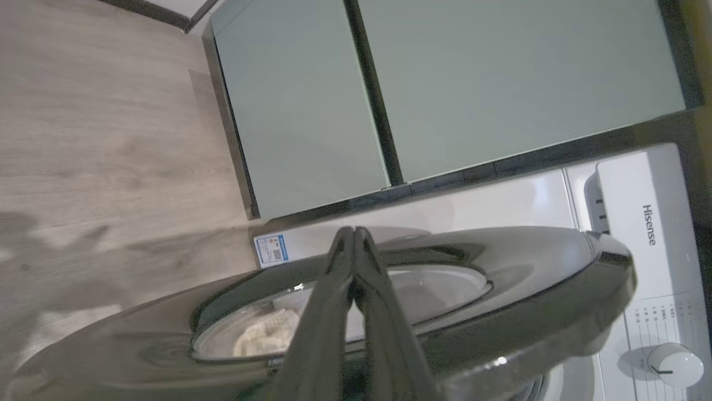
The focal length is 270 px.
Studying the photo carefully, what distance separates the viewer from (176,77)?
26.75 inches

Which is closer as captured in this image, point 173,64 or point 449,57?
point 449,57

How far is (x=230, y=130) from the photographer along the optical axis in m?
0.780

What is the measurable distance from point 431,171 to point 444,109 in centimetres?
10.2

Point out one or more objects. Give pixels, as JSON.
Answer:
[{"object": "washing machine door", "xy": [529, 262]}]

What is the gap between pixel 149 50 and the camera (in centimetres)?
63.7

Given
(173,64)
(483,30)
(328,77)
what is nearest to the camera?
(483,30)

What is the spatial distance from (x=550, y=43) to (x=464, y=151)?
18.9 cm

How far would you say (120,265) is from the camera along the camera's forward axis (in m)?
0.511

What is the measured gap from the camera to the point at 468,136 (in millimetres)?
424

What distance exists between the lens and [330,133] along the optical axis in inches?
21.18

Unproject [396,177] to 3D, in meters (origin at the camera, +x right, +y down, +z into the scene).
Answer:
(0.074, -0.030, 0.489)

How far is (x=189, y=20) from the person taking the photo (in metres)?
0.713

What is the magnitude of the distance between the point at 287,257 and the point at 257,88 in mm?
406

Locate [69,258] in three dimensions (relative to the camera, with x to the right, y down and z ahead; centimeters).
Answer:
(-49.7, 11.0, 45.1)

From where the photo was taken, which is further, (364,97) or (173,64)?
(173,64)

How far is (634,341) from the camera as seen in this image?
345 mm

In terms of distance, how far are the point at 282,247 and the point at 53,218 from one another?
1.384 ft
